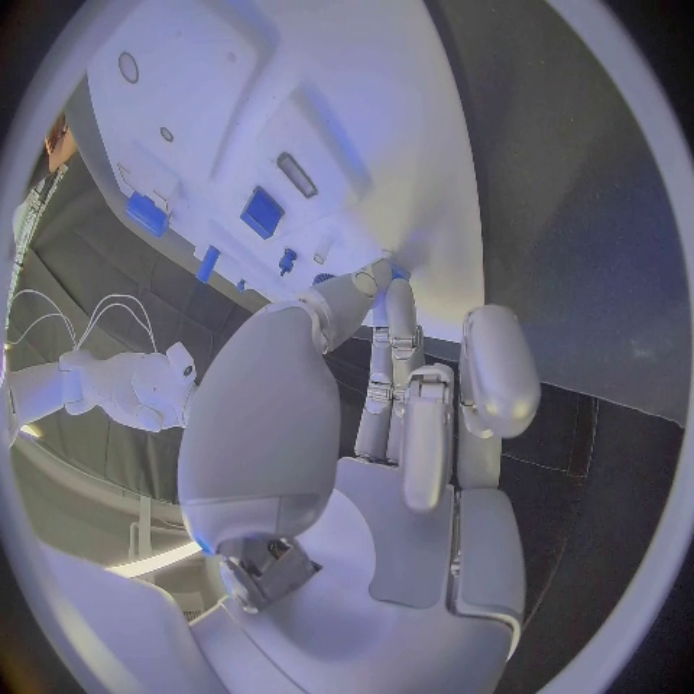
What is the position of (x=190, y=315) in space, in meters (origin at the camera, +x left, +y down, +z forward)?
(0.910, -0.146, 0.887)

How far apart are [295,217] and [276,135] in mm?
48

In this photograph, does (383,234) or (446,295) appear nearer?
(383,234)

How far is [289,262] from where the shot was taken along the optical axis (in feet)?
0.548

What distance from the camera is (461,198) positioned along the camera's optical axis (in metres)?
0.071

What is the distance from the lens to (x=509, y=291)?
104 mm

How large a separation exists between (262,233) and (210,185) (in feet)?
0.226

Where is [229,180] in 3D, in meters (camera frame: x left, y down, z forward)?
(0.082, -0.091, 0.099)

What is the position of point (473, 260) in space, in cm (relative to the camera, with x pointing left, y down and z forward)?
(-7.2, -4.1, 9.8)

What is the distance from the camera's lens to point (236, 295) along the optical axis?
522 millimetres

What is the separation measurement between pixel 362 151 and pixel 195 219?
8.50 inches

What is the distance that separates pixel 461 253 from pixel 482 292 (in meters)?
0.035

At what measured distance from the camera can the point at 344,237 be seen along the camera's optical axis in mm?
126

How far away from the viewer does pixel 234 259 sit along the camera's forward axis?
206 mm

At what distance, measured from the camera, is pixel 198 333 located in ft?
3.079

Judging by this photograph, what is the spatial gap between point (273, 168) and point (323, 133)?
0.114 feet

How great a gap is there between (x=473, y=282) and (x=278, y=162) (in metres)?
0.129

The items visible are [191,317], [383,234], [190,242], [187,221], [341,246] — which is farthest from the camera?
[191,317]

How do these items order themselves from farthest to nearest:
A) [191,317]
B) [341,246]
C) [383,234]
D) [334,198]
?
[191,317] > [341,246] > [383,234] > [334,198]

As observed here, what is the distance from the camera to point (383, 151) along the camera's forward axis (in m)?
0.066

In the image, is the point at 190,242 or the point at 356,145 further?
the point at 190,242

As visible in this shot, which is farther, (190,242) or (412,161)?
(190,242)

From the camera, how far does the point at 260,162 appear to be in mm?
80
